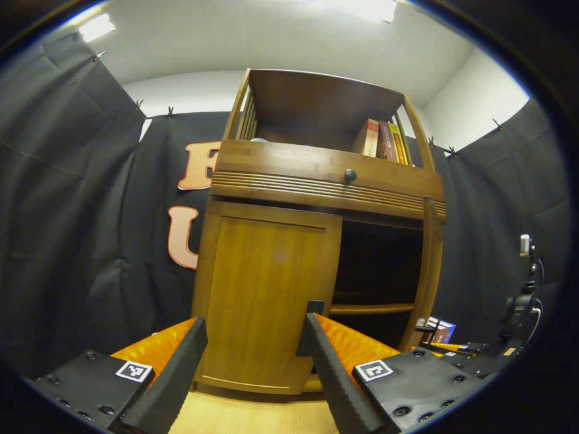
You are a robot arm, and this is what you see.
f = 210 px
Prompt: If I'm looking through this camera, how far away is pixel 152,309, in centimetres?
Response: 81.7 cm.

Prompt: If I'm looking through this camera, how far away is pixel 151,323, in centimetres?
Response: 79.4 cm.

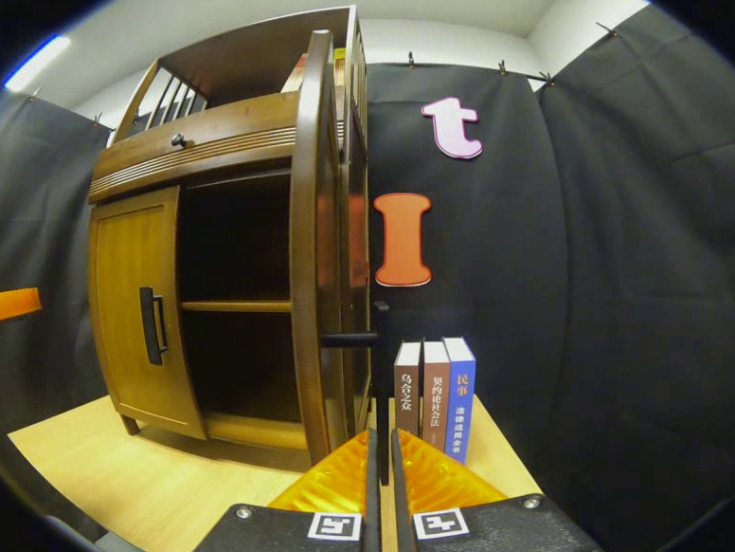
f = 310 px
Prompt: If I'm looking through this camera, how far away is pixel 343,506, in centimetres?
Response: 7.1 cm.

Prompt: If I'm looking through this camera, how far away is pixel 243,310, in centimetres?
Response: 42.8 cm.

